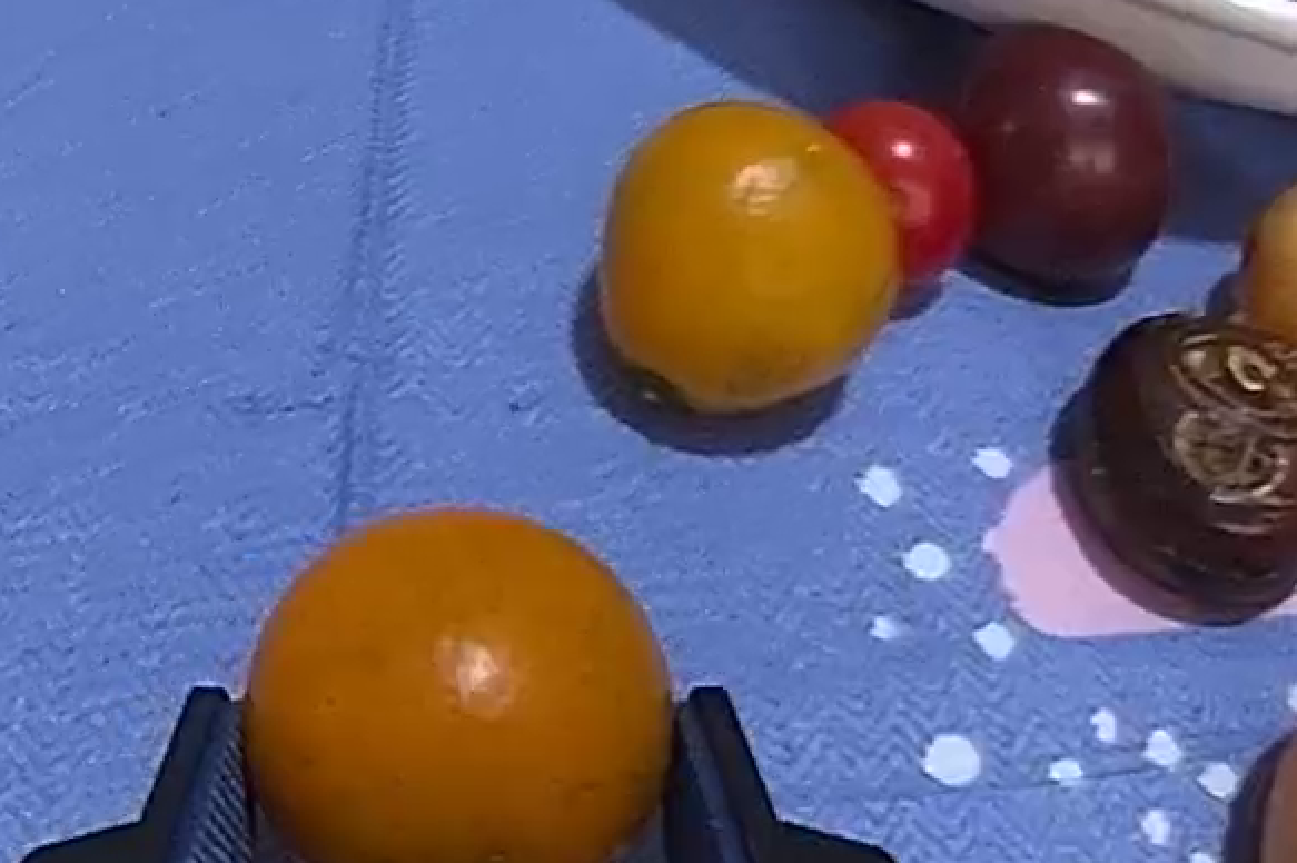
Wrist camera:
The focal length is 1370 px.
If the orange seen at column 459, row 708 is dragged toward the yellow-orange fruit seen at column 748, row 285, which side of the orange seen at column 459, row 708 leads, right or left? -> Right
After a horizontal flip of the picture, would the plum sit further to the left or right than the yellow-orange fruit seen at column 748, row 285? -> Left
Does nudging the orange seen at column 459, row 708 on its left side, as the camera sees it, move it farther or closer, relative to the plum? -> Closer
